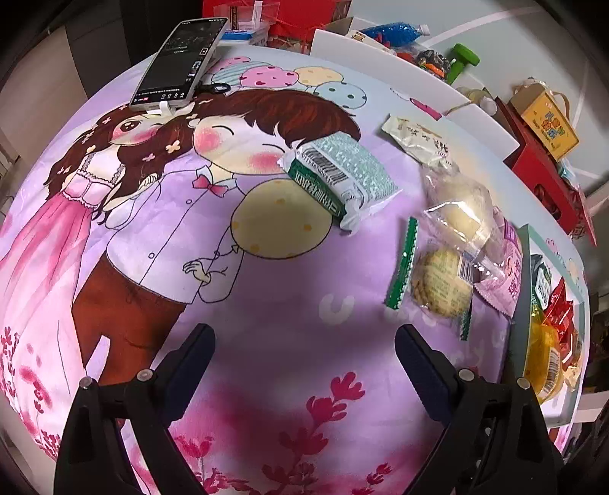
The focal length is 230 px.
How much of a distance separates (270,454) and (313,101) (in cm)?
29.9

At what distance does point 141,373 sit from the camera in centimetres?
6.6

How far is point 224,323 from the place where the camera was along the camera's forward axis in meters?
0.126

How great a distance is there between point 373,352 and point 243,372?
0.080 m

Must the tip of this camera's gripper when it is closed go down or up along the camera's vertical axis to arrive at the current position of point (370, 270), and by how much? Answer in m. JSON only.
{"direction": "up", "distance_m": 0.029}

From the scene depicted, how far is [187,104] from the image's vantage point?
0.176 metres

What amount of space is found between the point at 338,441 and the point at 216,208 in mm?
170

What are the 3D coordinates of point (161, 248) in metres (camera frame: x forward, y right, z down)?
(0.132, -0.092, -0.009)

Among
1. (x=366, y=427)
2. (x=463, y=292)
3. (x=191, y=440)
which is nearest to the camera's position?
(x=191, y=440)

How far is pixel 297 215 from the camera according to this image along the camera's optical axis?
152 millimetres

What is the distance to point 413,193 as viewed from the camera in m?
0.183

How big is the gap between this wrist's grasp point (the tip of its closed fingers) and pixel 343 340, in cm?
2.8

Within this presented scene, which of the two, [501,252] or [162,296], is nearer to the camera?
[162,296]

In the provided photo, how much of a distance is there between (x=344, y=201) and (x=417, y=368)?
99 mm

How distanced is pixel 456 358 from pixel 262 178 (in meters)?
0.201

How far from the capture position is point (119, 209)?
0.134 m

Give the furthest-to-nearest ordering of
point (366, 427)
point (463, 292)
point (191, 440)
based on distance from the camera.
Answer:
point (463, 292), point (366, 427), point (191, 440)

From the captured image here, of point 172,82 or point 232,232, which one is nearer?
point 232,232

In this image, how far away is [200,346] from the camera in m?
0.096

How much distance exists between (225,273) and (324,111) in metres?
0.181

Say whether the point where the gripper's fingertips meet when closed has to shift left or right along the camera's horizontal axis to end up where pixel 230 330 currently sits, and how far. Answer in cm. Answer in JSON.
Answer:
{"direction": "left", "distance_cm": 4.2}

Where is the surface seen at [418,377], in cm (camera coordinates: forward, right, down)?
(8.4, 5.0, 5.0)

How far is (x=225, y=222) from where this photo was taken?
143mm

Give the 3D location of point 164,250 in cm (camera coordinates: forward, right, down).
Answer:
(13.2, -9.0, -0.7)

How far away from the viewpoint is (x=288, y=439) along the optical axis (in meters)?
0.110

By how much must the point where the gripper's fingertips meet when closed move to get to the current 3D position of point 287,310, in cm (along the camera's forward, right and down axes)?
(0.4, -0.9, -0.7)
